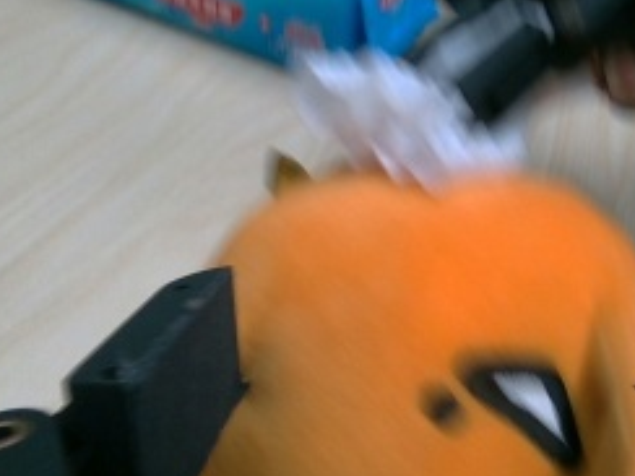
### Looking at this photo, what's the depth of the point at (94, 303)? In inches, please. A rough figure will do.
8 in, roughly.

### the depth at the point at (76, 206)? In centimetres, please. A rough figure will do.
Roughly 24 cm from the viewpoint.

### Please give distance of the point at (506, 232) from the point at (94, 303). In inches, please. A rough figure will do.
It comes to 6 in.

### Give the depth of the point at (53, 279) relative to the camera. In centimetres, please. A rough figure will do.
21 cm or so.

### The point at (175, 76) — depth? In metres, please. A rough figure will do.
I'd estimate 0.32 m.

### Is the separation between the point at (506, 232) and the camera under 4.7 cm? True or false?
False.

